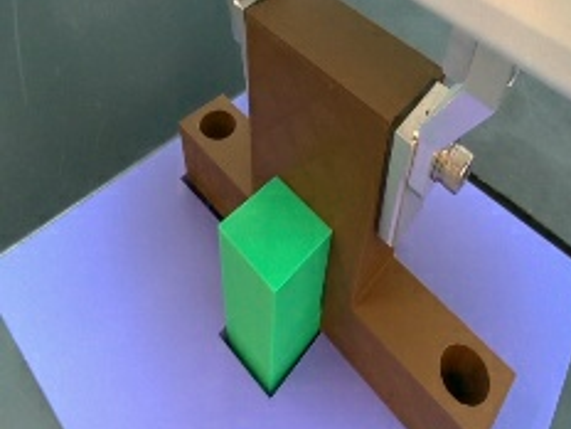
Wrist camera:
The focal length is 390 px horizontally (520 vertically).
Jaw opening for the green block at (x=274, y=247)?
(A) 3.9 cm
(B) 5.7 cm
A
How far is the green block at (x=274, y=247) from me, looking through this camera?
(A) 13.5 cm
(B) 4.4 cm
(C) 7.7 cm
A
